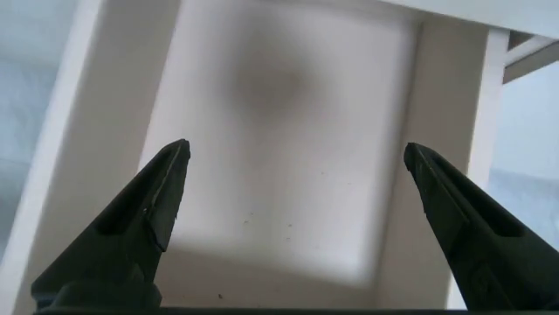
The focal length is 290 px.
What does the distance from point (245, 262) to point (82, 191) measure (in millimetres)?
205

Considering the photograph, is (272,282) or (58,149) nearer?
(58,149)

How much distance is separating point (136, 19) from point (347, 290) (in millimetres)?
401

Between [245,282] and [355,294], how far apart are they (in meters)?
0.14

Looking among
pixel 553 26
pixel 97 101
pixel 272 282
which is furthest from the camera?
pixel 272 282

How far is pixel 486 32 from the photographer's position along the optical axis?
0.21 metres

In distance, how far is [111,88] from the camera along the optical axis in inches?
11.09

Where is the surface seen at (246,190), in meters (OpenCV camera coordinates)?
(-0.041, 0.043, 0.373)

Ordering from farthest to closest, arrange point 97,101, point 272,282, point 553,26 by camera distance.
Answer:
point 272,282, point 97,101, point 553,26

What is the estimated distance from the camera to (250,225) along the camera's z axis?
37.6cm

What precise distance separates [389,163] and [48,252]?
1.177 ft

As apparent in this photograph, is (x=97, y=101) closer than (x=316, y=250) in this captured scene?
Yes

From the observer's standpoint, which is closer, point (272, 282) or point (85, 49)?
point (85, 49)

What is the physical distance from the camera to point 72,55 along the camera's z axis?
0.784 ft

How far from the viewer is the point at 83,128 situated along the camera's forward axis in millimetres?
256

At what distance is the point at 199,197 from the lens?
1.232 feet

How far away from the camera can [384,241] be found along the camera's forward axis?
35.6cm

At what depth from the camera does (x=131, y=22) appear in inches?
11.30

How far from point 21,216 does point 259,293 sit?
26.5 cm

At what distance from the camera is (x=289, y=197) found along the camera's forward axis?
1.221ft

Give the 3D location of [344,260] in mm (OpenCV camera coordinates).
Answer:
(86, 133, 368)

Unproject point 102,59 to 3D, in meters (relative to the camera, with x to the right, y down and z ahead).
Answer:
(-0.162, -0.090, 0.260)

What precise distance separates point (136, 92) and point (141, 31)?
0.219 feet
